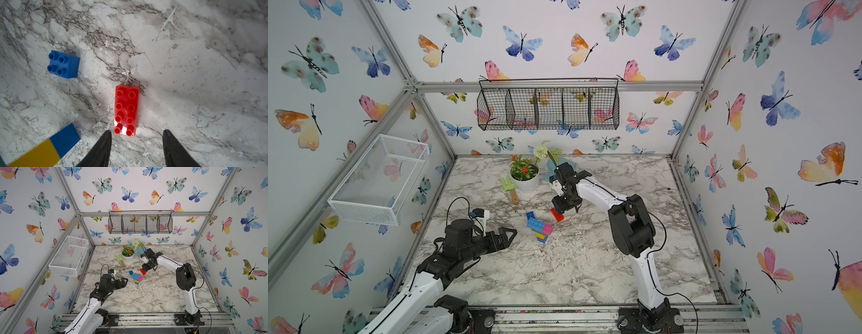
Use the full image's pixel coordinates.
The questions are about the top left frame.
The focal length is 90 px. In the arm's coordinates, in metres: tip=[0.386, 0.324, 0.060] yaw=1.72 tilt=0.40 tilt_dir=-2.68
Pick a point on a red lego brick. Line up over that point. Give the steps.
Red lego brick: at (125, 109)
Spot straight below the gripper: (139, 115)
Offset right in the image ≈ -0.017 m
Offset up in the image ≈ 0.015 m
Image right, in the arm's axes = (cos(yaw), sin(yaw)) = (cos(1.72), sin(1.72)) = (-0.149, 0.989)
Image up, in the arm's axes = (-sin(yaw), cos(yaw)) = (-0.989, -0.149)
Move = offset right * image right + offset up * image up = -0.017 * (-0.149, 0.989) + 0.015 * (-0.989, -0.149) = (-0.012, -0.019) m
Goal = tip + move = (0.386, 0.324) + (-0.012, -0.019) = (0.374, 0.305) m
Distance to move = sqrt((-0.012)^2 + (-0.019)^2) = 0.022 m
Lined up to begin with (within 0.02 m)? 0.022 >= 0.02, so no
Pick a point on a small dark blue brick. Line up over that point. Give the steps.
Small dark blue brick: at (63, 64)
Spot straight below the gripper: (139, 115)
Offset right in the image ≈ -0.108 m
Offset up in the image ≈ 0.071 m
Image right, in the arm's axes = (cos(yaw), sin(yaw)) = (cos(1.72), sin(1.72)) = (-0.149, 0.989)
Image up, in the arm's axes = (-sin(yaw), cos(yaw)) = (-0.989, -0.149)
Move = offset right * image right + offset up * image up = -0.108 * (-0.149, 0.989) + 0.071 * (-0.989, -0.149) = (-0.054, -0.117) m
Goal = tip + move = (0.386, 0.324) + (-0.054, -0.117) = (0.332, 0.207) m
Distance to move = sqrt((-0.054)^2 + (-0.117)^2) = 0.129 m
Lined up to begin with (within 0.02 m)? 0.129 >= 0.02, so no
